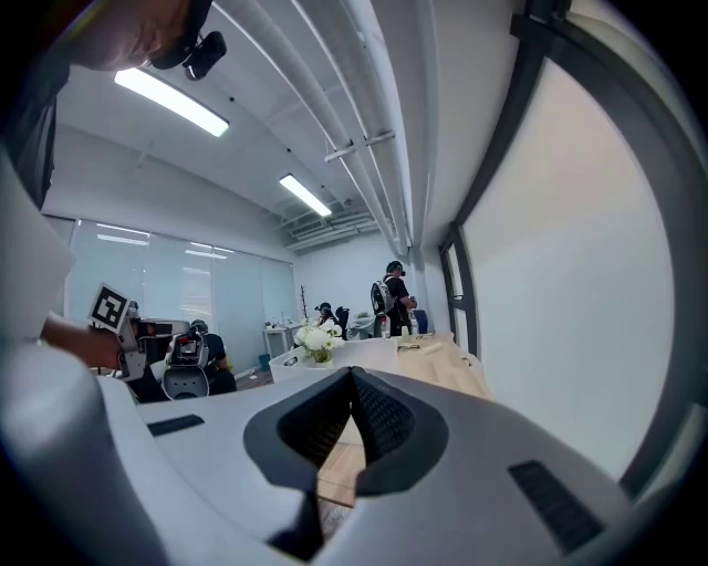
Query: In this picture, how far from the camera is the flowers at (314, 338)? Use feet. Answer in JSON.
Result: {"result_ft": 1.5}
Query: Camera-to-point at (501, 216) range? Use feet. Answer in JSON.
Result: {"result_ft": 2.5}
Query: How far does the camera sit from the point at (252, 146)? Use feet. Answer in JSON.
Result: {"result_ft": 5.6}
Query: Estimate the distance from the camera to the point at (216, 308). Use feet. Answer in JSON.
Result: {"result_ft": 7.6}
Query: what is distance between the point at (218, 222) and the flowers at (314, 338)
Use feet. Answer in JSON.
Result: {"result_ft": 10.9}
